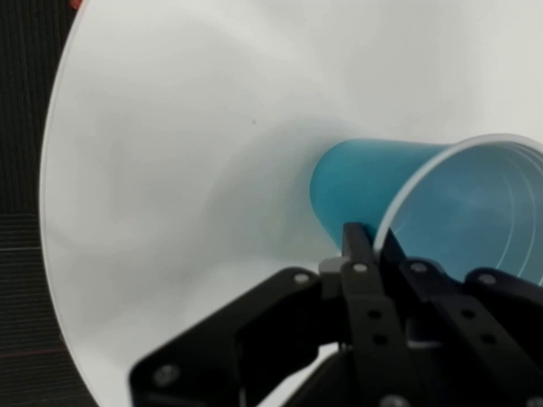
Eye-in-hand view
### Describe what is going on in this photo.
A black gripper reaches in from the bottom of the view and meets the rim of a blue cup. The cup is tilted over a white surface with a curved edge. Beyond that edge, on the left, is a dark, striped background.

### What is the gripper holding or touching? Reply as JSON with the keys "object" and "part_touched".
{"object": "blue cup", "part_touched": "rim"}

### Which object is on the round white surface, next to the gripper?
A blue cup

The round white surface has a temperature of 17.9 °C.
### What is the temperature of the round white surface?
The round white surface is at 17.9 °C.

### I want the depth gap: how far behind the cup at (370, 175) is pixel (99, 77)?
0.053 metres

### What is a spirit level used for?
A spirit level is used to check whether a surface is perfectly horizontal or vertical.

